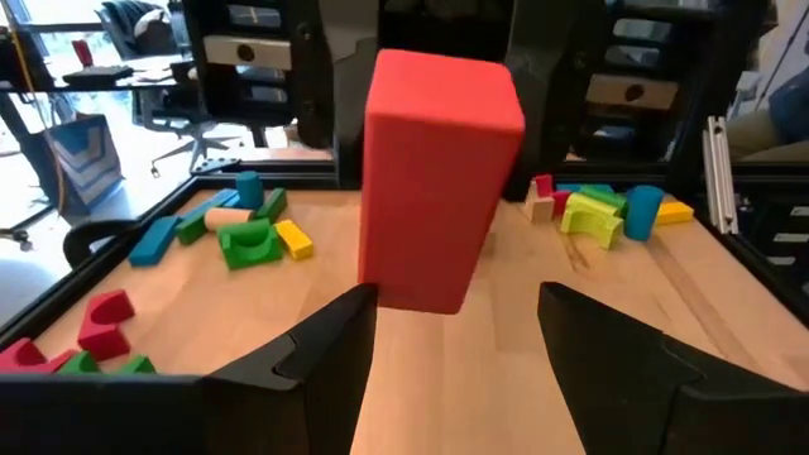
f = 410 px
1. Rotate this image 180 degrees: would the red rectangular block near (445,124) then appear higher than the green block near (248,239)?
no
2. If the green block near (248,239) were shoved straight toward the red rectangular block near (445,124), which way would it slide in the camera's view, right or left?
right
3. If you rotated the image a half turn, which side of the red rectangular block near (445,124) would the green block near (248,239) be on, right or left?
right
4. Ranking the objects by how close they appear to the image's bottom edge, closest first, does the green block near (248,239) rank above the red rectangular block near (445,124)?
yes
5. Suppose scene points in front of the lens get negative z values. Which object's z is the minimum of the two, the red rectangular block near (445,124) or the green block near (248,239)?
the green block
